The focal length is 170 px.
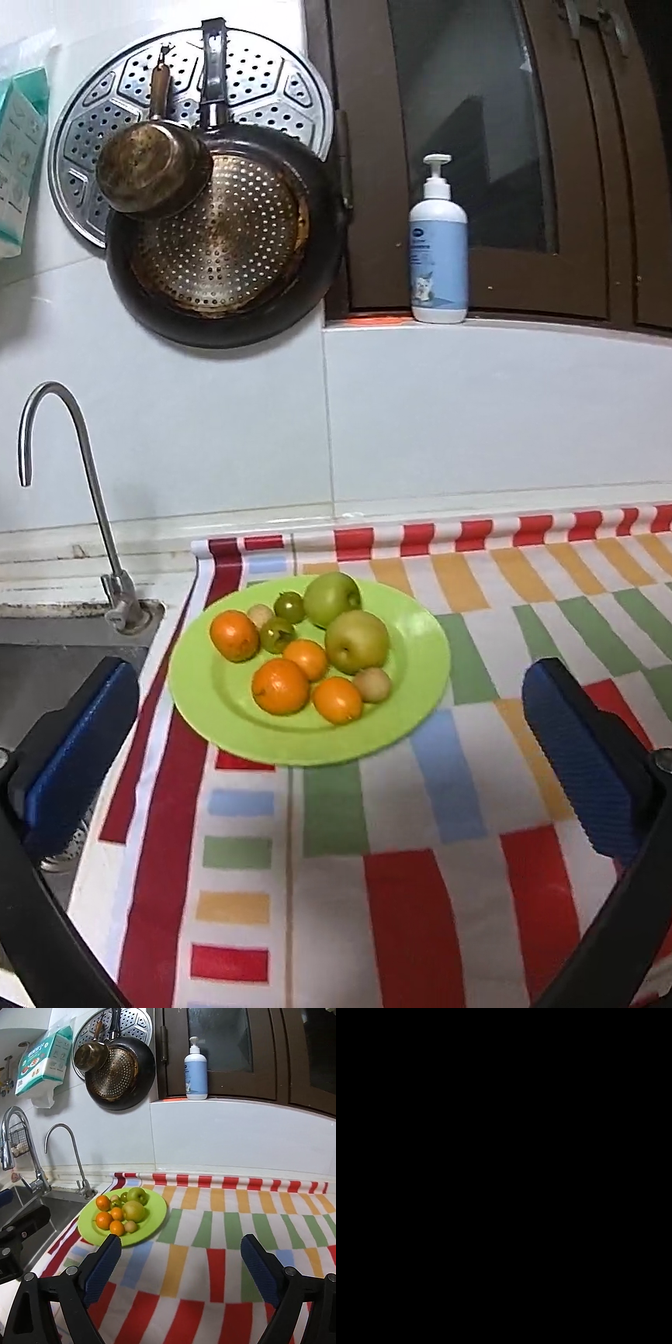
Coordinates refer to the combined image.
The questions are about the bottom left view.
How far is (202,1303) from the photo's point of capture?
19.2 centimetres

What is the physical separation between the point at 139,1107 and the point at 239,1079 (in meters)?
0.306

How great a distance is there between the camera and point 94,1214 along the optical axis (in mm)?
399

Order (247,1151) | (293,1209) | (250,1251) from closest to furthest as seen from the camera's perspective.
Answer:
(250,1251) → (293,1209) → (247,1151)

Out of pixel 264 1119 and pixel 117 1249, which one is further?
pixel 264 1119

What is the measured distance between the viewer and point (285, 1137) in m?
0.384

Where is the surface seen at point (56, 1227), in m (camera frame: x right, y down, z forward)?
(-0.323, 0.139, 0.394)

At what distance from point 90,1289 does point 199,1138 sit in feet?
1.455

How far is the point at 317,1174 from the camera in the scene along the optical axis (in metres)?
0.392

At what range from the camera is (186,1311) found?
18.4 cm

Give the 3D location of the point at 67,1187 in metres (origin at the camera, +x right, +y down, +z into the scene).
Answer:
(-0.406, 0.037, 0.593)

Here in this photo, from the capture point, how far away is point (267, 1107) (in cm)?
36.6

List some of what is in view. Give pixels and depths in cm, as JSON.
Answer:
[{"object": "lime green plate", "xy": [150, 1221], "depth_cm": 35.8}]

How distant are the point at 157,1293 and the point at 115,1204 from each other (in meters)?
0.247

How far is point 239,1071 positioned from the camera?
405 mm

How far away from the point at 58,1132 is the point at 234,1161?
657mm

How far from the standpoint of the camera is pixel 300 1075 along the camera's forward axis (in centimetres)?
33.5
